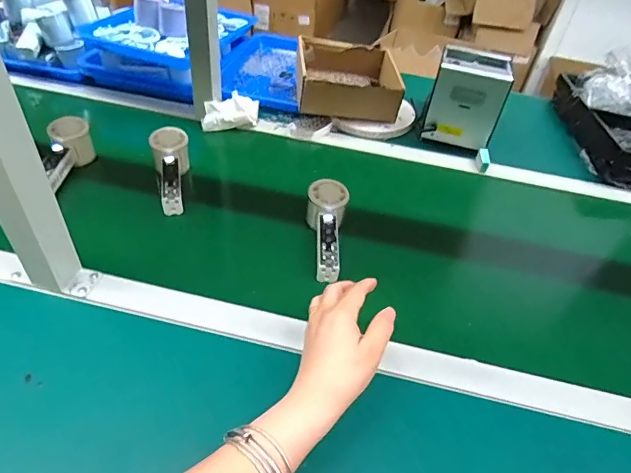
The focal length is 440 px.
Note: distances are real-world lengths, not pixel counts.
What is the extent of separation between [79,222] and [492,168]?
28.09 inches

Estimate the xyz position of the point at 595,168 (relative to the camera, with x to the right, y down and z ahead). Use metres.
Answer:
(0.520, -0.126, 0.815)

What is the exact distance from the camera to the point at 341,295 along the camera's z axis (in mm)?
430

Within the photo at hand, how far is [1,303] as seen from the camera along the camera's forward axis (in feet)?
1.623

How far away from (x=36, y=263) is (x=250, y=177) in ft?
1.544

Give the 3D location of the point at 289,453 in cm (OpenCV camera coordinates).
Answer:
(-2.0, 16.4, 33.1)

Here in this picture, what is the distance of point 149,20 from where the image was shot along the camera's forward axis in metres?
0.908

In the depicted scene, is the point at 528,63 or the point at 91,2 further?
the point at 528,63

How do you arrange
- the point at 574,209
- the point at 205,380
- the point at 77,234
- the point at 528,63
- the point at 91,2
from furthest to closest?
the point at 528,63, the point at 91,2, the point at 574,209, the point at 77,234, the point at 205,380

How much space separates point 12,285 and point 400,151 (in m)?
0.648

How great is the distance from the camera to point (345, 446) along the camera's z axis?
40.4 centimetres

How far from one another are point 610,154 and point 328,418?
2.408 feet

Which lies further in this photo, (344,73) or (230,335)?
(344,73)

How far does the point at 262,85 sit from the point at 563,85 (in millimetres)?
705

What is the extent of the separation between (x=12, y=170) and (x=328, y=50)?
27.10 inches

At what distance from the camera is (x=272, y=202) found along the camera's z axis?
0.688 meters

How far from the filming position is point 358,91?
0.803 m

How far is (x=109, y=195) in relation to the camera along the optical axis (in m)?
0.667

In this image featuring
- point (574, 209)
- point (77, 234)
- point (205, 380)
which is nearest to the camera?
point (205, 380)

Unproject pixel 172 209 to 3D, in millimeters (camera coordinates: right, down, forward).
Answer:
(-206, -39, 629)

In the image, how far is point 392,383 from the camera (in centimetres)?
45.8

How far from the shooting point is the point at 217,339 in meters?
0.492
